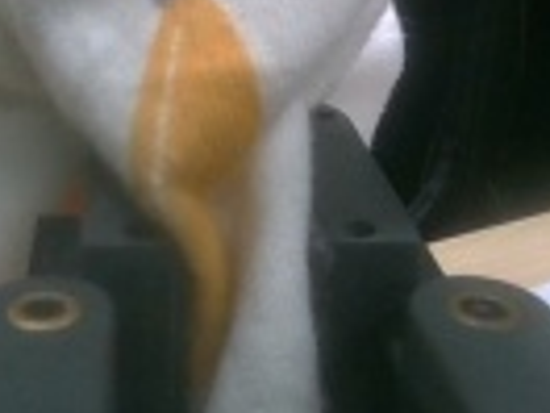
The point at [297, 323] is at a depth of 3.3 inches.
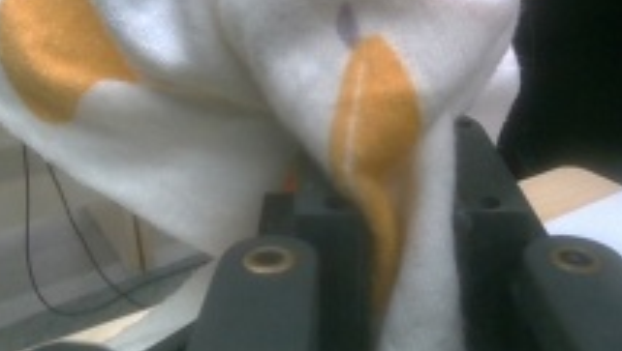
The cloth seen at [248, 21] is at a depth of 3.2 inches.
